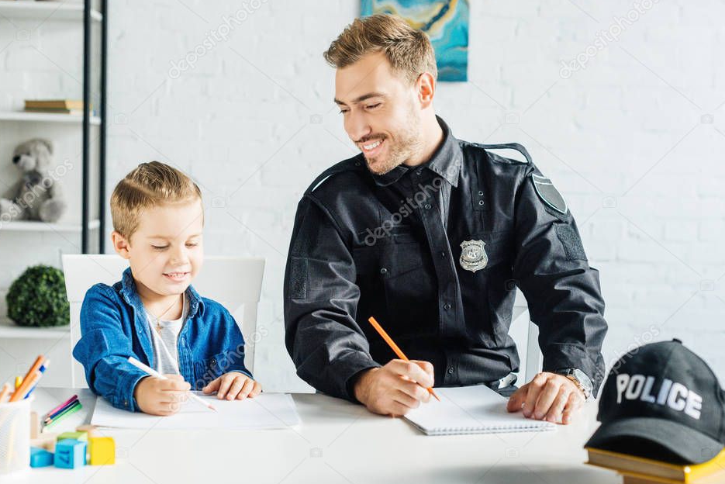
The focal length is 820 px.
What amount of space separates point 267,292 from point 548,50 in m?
1.22

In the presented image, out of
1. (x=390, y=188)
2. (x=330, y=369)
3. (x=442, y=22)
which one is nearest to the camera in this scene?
(x=330, y=369)

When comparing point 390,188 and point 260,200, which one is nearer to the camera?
point 390,188

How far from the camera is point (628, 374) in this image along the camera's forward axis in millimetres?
871

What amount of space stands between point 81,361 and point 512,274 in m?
0.79

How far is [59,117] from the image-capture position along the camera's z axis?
8.37 feet

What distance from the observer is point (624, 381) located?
871 millimetres

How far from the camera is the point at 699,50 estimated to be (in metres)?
2.68

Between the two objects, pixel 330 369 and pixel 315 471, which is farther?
pixel 330 369

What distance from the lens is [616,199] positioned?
2715mm

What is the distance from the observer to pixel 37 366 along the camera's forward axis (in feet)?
2.99

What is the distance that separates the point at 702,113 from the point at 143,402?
87.7 inches

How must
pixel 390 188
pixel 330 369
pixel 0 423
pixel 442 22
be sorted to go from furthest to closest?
pixel 442 22 → pixel 390 188 → pixel 330 369 → pixel 0 423

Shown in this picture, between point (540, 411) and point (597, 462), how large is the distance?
282 mm

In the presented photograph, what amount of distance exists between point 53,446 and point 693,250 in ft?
7.62

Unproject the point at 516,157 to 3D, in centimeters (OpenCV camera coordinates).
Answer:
(50, -28, 266)

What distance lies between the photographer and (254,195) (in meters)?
2.70

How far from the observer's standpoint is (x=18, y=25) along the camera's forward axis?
2.69 metres

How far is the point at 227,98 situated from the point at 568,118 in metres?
1.12

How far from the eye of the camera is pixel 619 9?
2.65 metres

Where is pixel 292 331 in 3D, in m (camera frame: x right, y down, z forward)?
(-0.12, 0.15, 1.41)

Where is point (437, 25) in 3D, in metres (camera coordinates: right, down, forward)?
(0.24, -0.70, 2.64)
